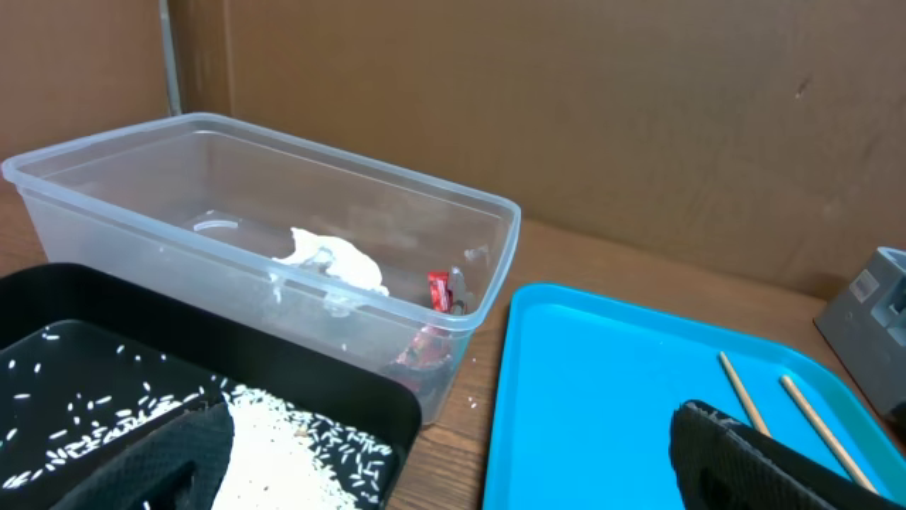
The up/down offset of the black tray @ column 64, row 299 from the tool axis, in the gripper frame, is 86 millimetres down.
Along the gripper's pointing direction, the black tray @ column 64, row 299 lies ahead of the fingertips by 186 millimetres.
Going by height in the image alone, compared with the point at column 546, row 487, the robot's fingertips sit higher.
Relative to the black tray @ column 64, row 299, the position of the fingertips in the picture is lower.
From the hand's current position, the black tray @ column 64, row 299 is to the left.
